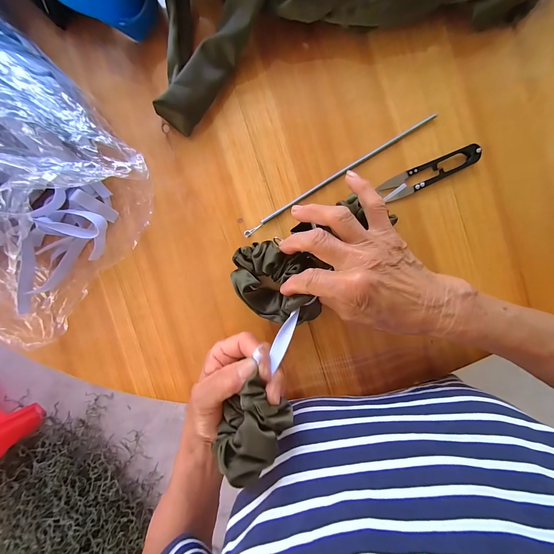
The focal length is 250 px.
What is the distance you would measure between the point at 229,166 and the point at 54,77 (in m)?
0.159

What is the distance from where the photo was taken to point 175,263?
0.270 meters

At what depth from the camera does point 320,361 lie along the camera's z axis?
26.8cm

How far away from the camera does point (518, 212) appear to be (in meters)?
0.253

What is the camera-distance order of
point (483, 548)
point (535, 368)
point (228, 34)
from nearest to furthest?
point (483, 548) → point (535, 368) → point (228, 34)

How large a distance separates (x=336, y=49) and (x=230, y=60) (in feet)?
0.356

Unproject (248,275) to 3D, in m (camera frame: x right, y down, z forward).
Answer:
(-0.027, -0.002, 0.238)

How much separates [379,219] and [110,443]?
1373 millimetres

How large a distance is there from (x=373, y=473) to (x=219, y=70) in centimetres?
36.4

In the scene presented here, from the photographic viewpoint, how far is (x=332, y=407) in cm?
22.3

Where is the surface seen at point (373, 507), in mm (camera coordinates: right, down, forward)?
(60, 143, 156)

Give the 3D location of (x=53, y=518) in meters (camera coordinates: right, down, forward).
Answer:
(-0.835, 0.905, 0.941)

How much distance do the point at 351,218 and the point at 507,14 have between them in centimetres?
26.6

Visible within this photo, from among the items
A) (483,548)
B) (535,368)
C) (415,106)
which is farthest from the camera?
(415,106)

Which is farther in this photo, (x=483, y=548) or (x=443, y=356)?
(x=443, y=356)

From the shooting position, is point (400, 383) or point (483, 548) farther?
point (400, 383)

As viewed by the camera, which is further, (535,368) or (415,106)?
(415,106)

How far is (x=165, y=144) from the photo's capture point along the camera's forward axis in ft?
0.867

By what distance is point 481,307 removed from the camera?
0.186 m

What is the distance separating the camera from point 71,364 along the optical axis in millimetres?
277

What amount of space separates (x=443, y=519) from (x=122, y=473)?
133.7 cm

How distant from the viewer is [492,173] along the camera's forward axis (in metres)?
0.252

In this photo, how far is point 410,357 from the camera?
0.264 m
